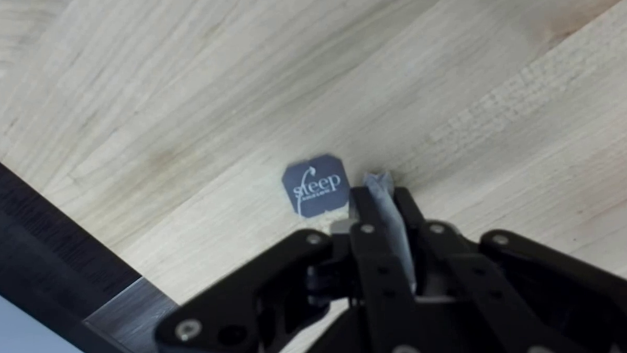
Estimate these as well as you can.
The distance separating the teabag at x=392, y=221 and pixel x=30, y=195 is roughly 135.3 centimeters.
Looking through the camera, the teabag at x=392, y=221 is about 14.4 centimeters away.
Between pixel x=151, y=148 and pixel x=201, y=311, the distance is 9.9 centimeters.
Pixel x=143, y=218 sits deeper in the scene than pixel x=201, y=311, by 9.2 centimeters.
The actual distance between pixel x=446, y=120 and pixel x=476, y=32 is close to 3.6 centimeters.
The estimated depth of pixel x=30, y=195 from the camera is 116.4 centimeters.
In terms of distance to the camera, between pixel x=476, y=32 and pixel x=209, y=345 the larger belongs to pixel x=476, y=32.
